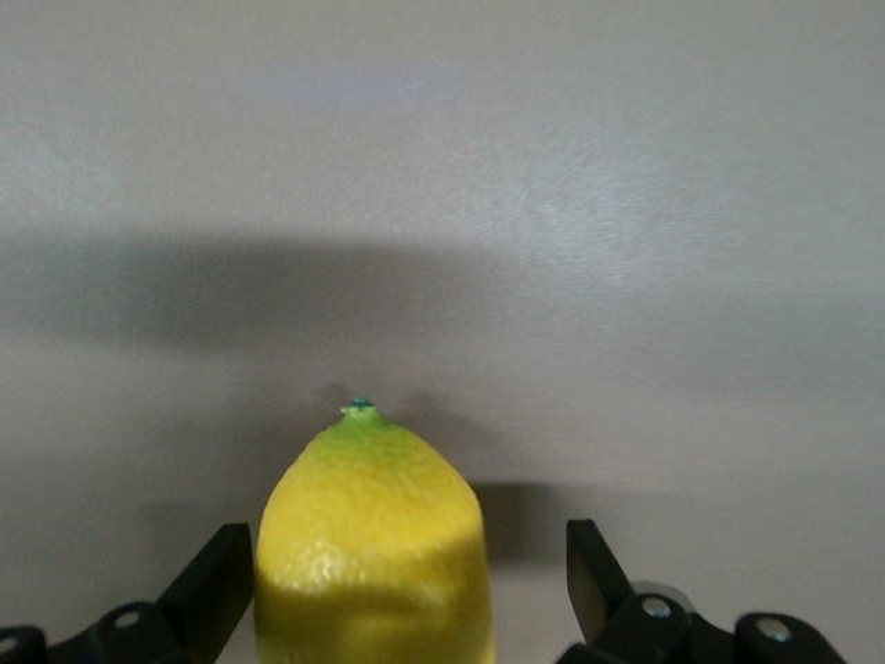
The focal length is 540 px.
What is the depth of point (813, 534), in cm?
17.3
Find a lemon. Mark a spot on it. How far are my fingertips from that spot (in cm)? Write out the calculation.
Where the fingertips would meet: at (410, 529), depth ≈ 16.4 cm
Lemon: at (374, 570), depth ≈ 11.3 cm
Ahead = object depth − fingertip depth = 11.3 − 16.4 = -5.1 cm
Right of the fingertips ≈ -0.4 cm
Down from the fingertips ≈ -1.0 cm
Distance = √(ahead² + right² + down²) = √((-5.1)² + (-0.4)² + (-1.0)²) = 5.2 cm
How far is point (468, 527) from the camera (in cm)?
12.7
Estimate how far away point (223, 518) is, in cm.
16.5
